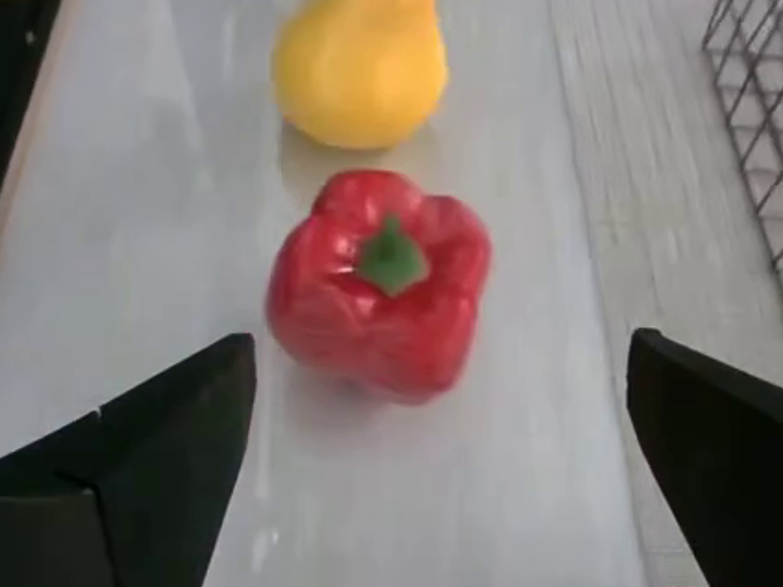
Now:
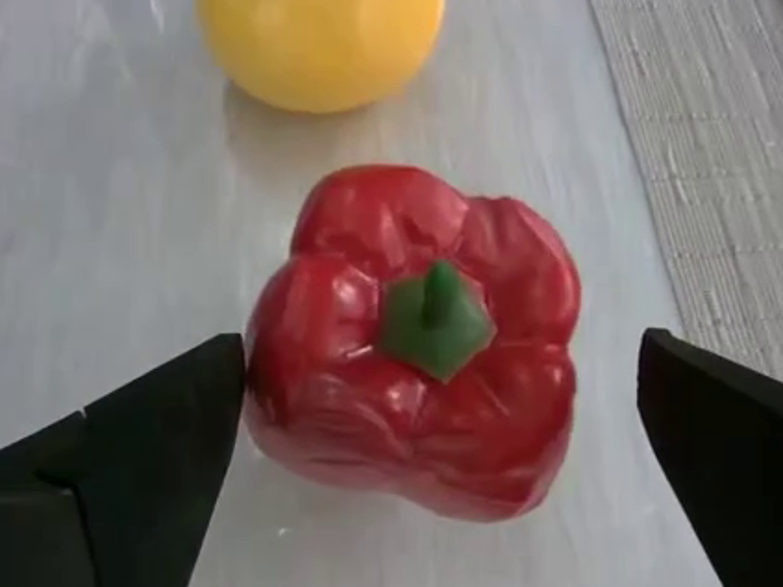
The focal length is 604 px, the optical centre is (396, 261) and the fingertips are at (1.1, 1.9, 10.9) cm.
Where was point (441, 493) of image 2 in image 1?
[386, 369]
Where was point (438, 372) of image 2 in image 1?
[387, 288]
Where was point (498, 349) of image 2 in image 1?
[429, 283]
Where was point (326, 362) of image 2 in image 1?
[319, 272]
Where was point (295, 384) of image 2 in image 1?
[298, 283]
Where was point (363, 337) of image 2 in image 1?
[345, 262]
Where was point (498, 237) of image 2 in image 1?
[440, 219]
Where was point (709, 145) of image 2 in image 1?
[645, 202]
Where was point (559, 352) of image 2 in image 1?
[468, 291]
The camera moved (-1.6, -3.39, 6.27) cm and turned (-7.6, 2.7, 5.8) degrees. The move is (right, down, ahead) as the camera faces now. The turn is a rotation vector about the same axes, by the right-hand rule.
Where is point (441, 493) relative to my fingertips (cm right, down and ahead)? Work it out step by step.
In image 1: (386, 369)
Lens distortion: small
Without the rotation = (386, 369) rotated by (7.6, -2.7, -5.8) degrees = (365, 290)
Shift in y = 290 - 493 = -203 px
Pixels from centre = 290 - 261 = 29 px
Depth = (focal length * move down - pixels from centre * move ahead) / shift = (604 * (-3.39) - 29 * 6.27) / (-203) = (-2047.56 - 181.83) / (-203) = -2229.39 / (-203) = 11.0 cm
Right of the camera = (x - centre x) * depth / focal length = (441 - 396) * 11.0 / 604 = 0.8 cm
Down from the camera = (y - centre y) * depth / focal length = (493 - 261) * 11.0 / 604 = 4.2 cm
From the fingertips = (right, down, depth) - fingertips = (0.8, 4.2, 11.0) - (1.1, 1.9, 10.9) = (-0.3, 2.3, 0.1) cm
Between the fingers? no
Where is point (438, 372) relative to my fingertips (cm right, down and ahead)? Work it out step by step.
In image 1: (387, 288)
Lens distortion: small
Without the rotation = (387, 288) rotated by (7.6, -2.7, -5.8) degrees = (357, 210)
Shift in y = 210 - 372 = -162 px
Pixels from centre = 210 - 261 = -51 px
Depth = (focal length * move down - pixels from centre * move ahead) / shift = (604 * (-3.39) - (-51) * 6.27) / (-162) = (-2047.56 - (-319.77)) / (-162) = -1727.79 / (-162) = 10.7 cm
Right of the camera = (x - centre x) * depth / focal length = (438 - 396) * 10.7 / 604 = 0.7 cm
Down from the camera = (y - centre y) * depth / focal length = (372 - 261) * 10.7 / 604 = 2.0 cm
From the fingertips = (right, down, depth) - fingertips = (0.7, 2.0, 10.7) - (1.1, 1.9, 10.9) = (-0.4, 0.1, -0.2) cm
Between the fingers? yes
